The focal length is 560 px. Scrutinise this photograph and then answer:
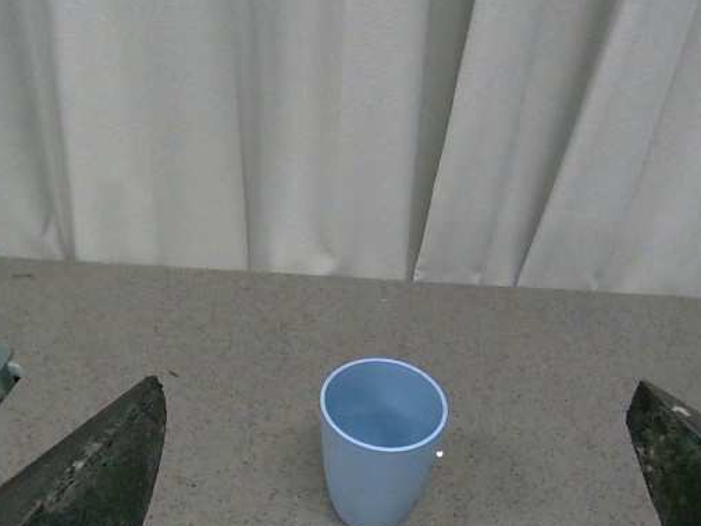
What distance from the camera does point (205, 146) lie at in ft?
1.937

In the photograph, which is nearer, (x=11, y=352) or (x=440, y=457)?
(x=440, y=457)

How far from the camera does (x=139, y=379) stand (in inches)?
19.27

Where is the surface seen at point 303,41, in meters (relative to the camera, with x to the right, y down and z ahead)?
(-0.045, -0.214, 0.550)

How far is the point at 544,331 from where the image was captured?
1.953 ft

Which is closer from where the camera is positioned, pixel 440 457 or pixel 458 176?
pixel 440 457

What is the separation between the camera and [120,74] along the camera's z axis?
560 millimetres

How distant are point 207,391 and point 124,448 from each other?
420mm

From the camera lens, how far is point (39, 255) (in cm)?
66.9

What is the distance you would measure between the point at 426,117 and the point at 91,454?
1.826ft

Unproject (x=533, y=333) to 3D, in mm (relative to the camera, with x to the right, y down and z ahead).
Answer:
(195, 75, 591)

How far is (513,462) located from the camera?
1.431ft

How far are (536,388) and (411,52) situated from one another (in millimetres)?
341

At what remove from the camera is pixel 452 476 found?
16.51 inches

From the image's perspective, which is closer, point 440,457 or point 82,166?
point 440,457

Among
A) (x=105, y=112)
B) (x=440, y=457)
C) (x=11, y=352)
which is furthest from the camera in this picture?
(x=105, y=112)

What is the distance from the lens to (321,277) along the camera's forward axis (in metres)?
0.657

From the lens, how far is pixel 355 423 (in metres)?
0.390

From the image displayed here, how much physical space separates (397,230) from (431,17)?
0.219 meters

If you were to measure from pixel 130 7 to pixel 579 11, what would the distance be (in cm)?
42.5

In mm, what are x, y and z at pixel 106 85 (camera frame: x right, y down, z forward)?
(-247, -179, 566)

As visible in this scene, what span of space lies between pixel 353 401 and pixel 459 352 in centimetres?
20.5

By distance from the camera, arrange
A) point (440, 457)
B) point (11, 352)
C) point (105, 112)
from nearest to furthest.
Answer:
point (440, 457) < point (11, 352) < point (105, 112)
